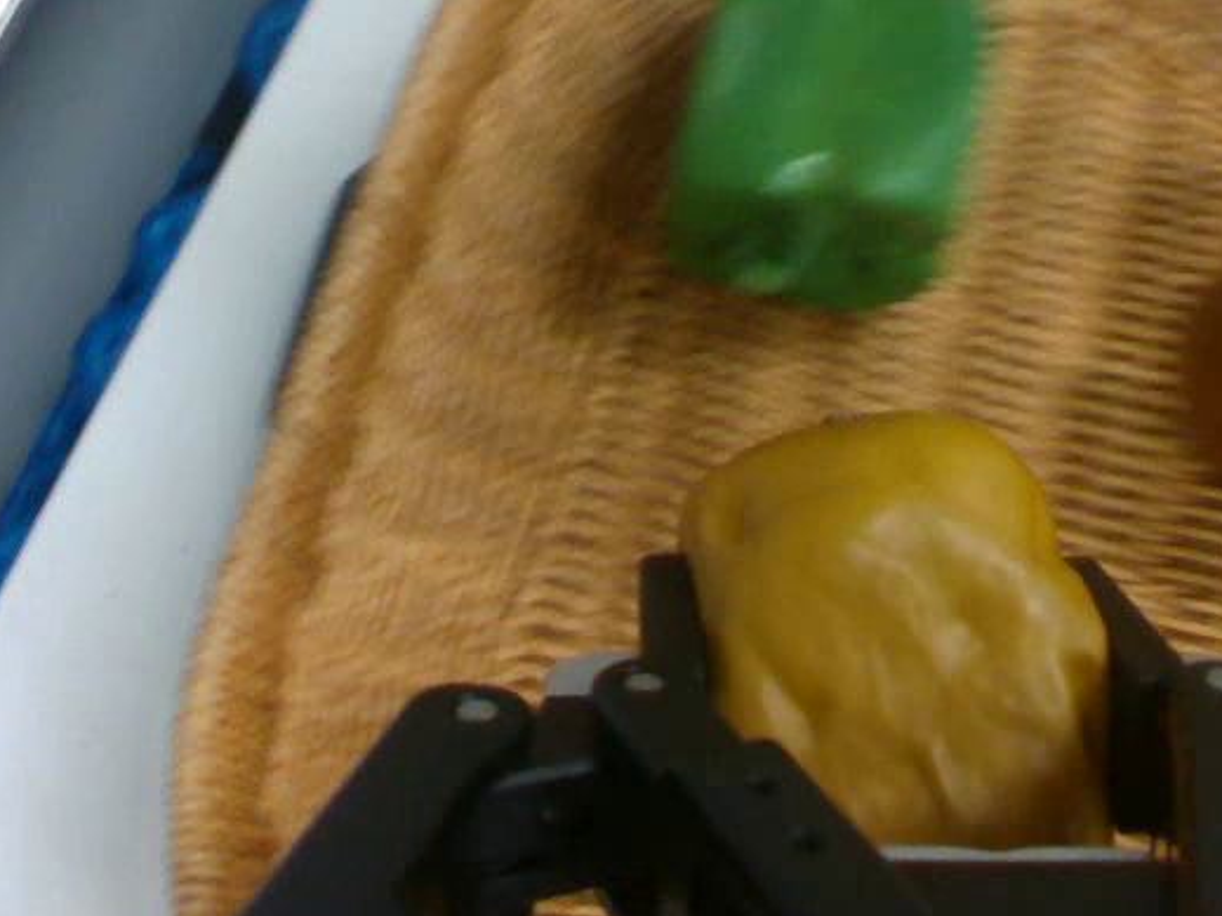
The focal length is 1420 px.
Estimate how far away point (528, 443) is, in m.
0.336
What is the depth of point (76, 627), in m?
0.358
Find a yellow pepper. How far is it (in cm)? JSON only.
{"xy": [902, 620], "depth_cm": 15.2}
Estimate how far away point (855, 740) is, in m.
0.148
